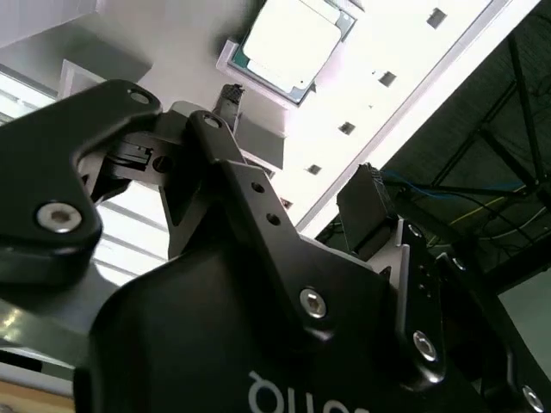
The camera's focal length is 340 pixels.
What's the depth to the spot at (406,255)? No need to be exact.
Roughly 4 in from the viewpoint.

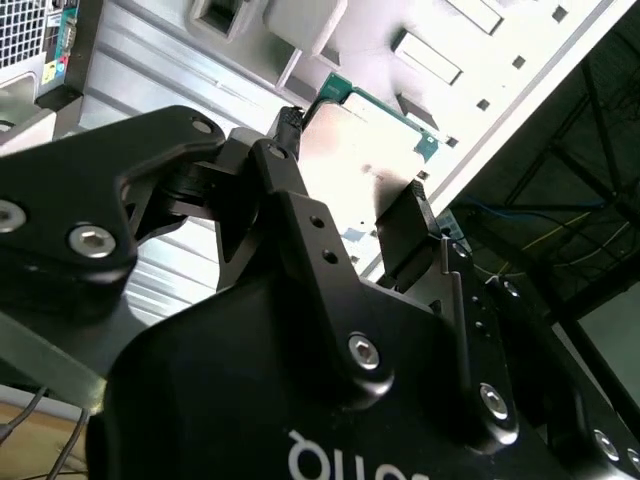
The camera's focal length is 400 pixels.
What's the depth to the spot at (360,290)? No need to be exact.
Roughly 3 in from the viewpoint.

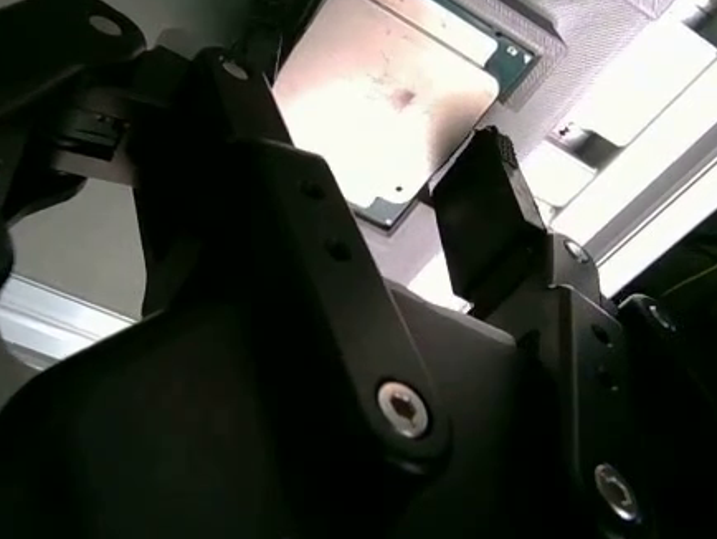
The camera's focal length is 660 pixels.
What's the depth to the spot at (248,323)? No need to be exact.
Roughly 3 in from the viewpoint.

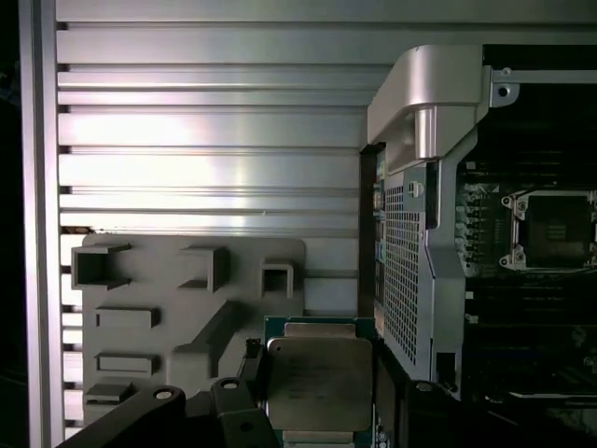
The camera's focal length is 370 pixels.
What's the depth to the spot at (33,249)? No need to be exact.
Roughly 14 in from the viewpoint.

